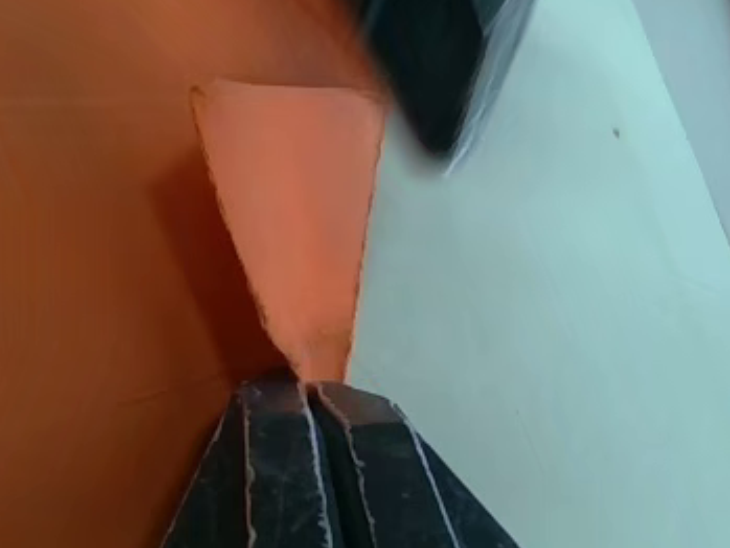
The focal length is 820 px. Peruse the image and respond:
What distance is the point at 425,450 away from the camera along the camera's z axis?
7.5 cm

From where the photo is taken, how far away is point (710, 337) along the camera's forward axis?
253mm

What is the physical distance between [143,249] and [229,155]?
1.7 centimetres

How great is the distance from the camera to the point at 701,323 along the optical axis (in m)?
0.254

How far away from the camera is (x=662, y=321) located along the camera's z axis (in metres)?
0.233

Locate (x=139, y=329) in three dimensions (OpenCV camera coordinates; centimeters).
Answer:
(-2.9, 0.7, 10.1)

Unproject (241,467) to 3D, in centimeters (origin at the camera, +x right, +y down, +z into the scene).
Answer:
(-1.1, 1.7, 7.1)

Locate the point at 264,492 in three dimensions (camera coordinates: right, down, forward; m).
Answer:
(-0.008, 0.018, 0.068)

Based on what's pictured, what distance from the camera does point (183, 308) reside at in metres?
0.107

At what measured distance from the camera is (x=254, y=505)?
0.218 ft

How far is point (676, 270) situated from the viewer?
0.255 meters

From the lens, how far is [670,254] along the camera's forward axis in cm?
25.6

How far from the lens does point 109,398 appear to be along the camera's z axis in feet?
0.306
